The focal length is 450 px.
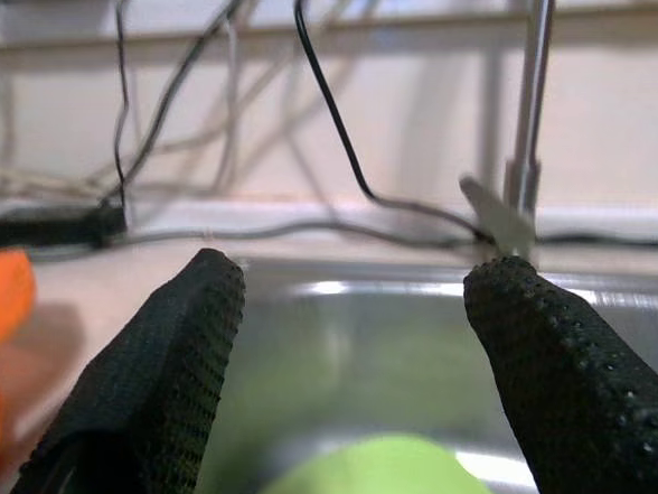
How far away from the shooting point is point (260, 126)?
443mm

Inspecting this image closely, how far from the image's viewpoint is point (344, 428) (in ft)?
1.27

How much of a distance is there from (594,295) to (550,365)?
31.2 cm

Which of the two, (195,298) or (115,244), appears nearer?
(195,298)

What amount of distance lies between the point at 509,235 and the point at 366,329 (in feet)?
0.44

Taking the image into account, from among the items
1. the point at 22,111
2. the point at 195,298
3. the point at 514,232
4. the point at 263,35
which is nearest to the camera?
the point at 195,298

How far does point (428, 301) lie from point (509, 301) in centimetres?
27.8

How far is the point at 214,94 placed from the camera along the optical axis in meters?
0.44

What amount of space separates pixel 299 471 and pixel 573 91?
0.40 meters

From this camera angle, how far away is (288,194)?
0.47 m

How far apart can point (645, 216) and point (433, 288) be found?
0.709ft

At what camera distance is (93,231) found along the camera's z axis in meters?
0.45

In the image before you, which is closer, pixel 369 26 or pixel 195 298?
pixel 195 298

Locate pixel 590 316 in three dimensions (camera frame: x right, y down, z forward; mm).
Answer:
(42, 11, 73)

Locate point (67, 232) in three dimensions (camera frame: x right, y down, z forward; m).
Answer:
(-0.266, -0.015, 0.453)

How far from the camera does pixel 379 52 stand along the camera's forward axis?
0.40 metres

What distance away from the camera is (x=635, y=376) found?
62 mm

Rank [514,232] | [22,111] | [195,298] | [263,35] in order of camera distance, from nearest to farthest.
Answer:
[195,298]
[514,232]
[263,35]
[22,111]

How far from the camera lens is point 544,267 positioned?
0.38 metres

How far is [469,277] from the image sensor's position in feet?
0.34

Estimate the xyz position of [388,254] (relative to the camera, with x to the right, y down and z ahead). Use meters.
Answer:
(0.054, 0.007, 0.412)

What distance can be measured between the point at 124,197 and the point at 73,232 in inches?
2.47

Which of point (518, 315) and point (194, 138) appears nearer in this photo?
point (518, 315)
